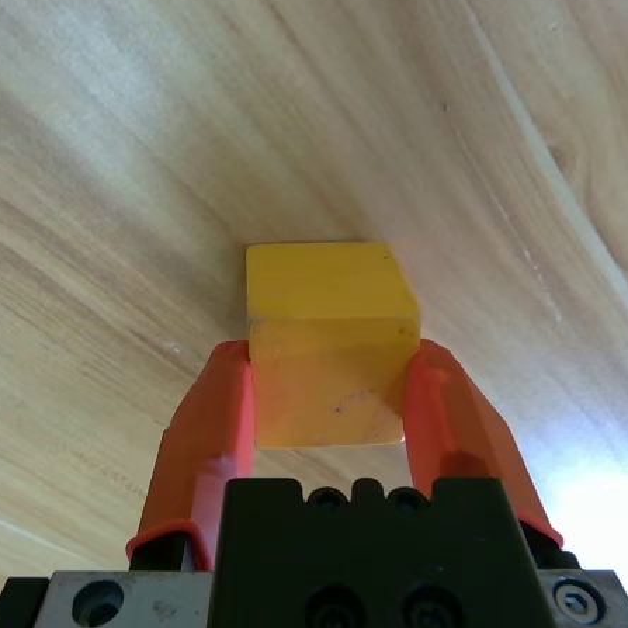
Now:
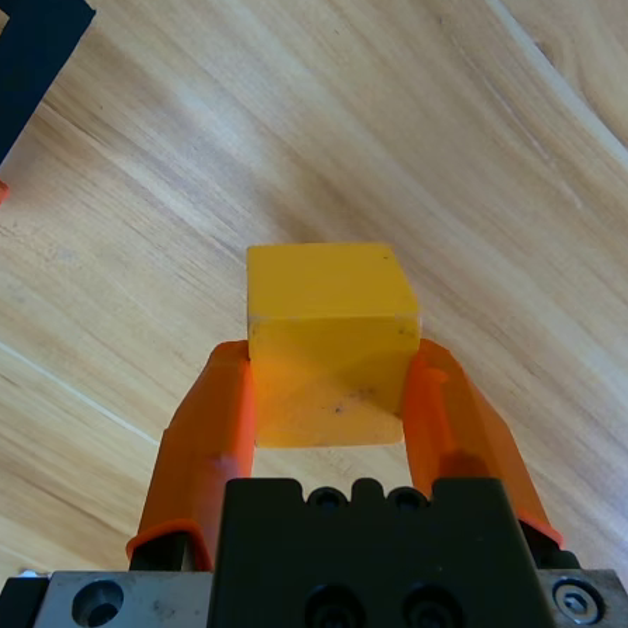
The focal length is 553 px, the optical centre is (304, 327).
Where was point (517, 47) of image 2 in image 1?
[527, 148]
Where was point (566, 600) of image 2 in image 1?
on the gripper
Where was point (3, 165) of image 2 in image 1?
out of view
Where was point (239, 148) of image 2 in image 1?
[172, 232]
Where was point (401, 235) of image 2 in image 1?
hidden
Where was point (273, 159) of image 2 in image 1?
[216, 248]
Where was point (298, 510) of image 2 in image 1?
on the gripper
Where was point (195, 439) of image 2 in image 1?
on the gripper
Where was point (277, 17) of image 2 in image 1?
[238, 76]
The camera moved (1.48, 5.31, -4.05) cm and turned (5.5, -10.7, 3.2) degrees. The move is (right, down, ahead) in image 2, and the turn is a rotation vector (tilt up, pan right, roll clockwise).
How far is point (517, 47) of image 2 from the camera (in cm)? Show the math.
Match in image 1: (527, 148)
Lens distortion: small
Without the rotation = (527, 148) rotated by (-5.5, 10.7, -3.2) degrees = (640, 175)
Disparity in y = 175 − 47 = 128 px
Pixels from centre = 175 − 327 = -152 px
Depth = (focal length × move down − pixels from centre × move ahead) / disparity = (553 × 5.31 − (-152) × (-4.05)) / 128 = (2936.43 − 615.6) / 128 = 2320.83 / 128 = 18.1 cm
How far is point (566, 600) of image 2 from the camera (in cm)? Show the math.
Match in image 1: it moves with the camera, so can't triangulate
Estimated depth ≈ 7.8 cm
